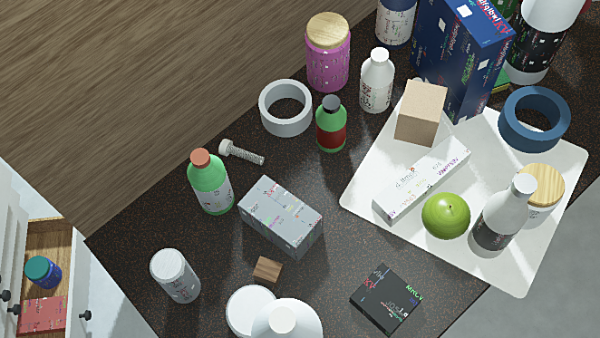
<question>depth of the spot at pixel (x=447, y=169)</question>
<answer>about 1.048 m</answer>
<question>Looking at this photo, what's the depth of the spot at pixel (x=311, y=83)?</question>
<answer>about 1.169 m</answer>
<question>So how far away from us is the spot at pixel (x=539, y=142) in this picture?</question>
<answer>about 1.061 m</answer>
<question>What is the distance between the camera and the can at (x=175, y=275)?</question>
<answer>about 0.892 m</answer>
<question>Is the jar at (x=327, y=52) out past 1.5 m from the camera? Write 1 for yes and 0 for no.</question>
<answer>0</answer>
<question>depth of the bottle at (x=210, y=182)</question>
<answer>about 0.967 m</answer>
<question>The spot at pixel (x=485, y=69) is how far from the bottle at (x=210, y=182)?</question>
<answer>about 0.471 m</answer>
